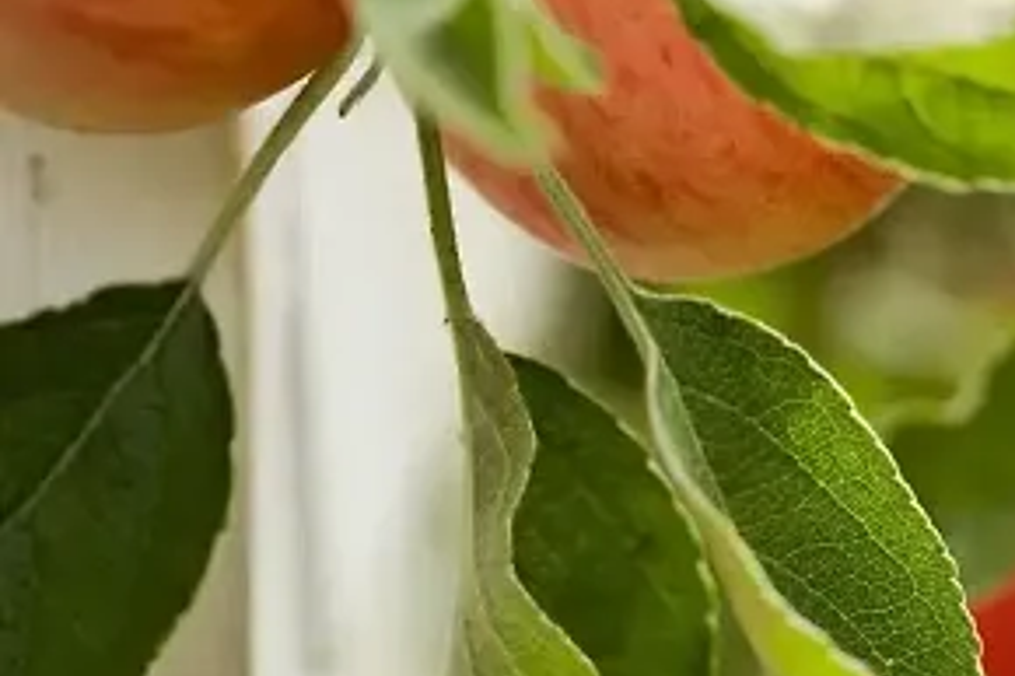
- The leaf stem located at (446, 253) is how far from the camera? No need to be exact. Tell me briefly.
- 17 in or so.
